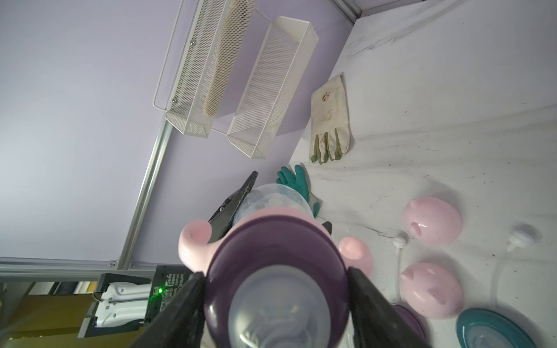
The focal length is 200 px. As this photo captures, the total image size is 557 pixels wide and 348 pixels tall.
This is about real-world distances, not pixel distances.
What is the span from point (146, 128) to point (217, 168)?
221mm

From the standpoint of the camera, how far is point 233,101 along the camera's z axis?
0.57 metres

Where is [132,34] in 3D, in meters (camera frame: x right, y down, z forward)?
(-0.330, -0.291, 0.450)

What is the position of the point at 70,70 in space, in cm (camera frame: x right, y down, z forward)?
(-45.9, -20.9, 43.7)

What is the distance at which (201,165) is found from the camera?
0.62 metres

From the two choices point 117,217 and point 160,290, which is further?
point 117,217

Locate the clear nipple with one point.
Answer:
(277, 313)

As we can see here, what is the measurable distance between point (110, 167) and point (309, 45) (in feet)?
1.99

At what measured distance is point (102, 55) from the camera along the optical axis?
446mm

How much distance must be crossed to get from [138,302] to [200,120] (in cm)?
34.0

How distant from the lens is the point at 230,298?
0.08 metres

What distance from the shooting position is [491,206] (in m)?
0.26

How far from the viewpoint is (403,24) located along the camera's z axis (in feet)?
1.46

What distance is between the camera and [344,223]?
1.459ft

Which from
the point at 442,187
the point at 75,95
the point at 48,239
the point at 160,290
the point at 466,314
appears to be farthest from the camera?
the point at 48,239

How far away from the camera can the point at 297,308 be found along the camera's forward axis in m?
0.07

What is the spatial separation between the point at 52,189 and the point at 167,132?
0.32 meters
